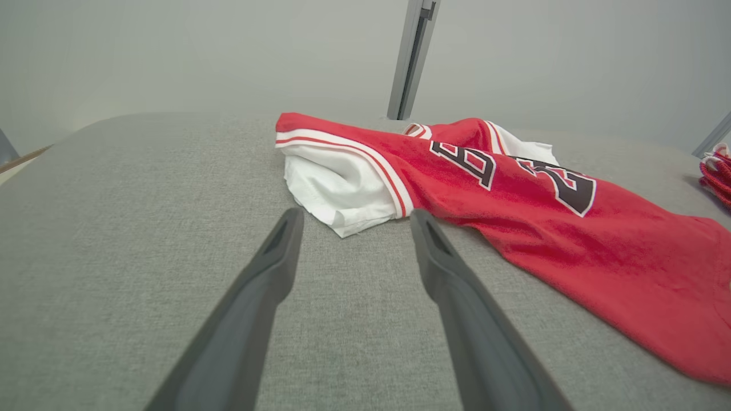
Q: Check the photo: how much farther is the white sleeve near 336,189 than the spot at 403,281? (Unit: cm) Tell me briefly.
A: Something like 3.7cm.
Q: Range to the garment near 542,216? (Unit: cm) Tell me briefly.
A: About 22.5cm from the camera.
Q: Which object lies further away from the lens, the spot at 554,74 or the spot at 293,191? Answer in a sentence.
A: The spot at 554,74 is the farther one.
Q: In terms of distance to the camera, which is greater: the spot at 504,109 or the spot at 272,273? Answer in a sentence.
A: The spot at 504,109 is farther.
